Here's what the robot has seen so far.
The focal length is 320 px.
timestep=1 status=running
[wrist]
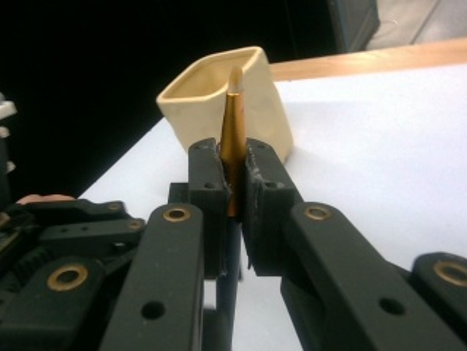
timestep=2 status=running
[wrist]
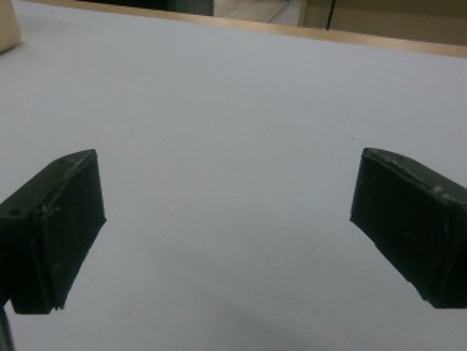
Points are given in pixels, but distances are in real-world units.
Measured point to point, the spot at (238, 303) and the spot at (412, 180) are 9 centimeters apart.
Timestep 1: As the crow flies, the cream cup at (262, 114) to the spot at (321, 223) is 21 centimeters.
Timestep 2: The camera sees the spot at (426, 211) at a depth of 8 centimeters.
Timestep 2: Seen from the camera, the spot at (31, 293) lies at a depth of 7 centimeters.
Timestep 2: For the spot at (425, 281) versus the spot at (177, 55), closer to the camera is the spot at (425, 281).
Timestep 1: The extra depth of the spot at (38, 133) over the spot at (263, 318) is 57 centimeters.
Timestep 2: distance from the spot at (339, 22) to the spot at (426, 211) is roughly 159 centimeters
